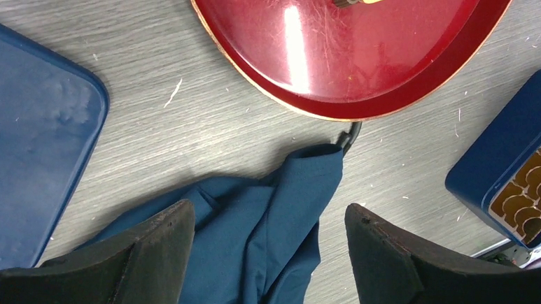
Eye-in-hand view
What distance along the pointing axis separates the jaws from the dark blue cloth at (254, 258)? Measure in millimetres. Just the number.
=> 39
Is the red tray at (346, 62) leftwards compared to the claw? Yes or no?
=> No
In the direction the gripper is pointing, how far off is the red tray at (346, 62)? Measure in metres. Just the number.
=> 0.162
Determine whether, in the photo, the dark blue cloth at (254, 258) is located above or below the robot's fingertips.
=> Below
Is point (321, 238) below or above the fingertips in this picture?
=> Below
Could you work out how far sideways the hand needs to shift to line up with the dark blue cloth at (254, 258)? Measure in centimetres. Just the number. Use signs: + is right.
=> -1.6
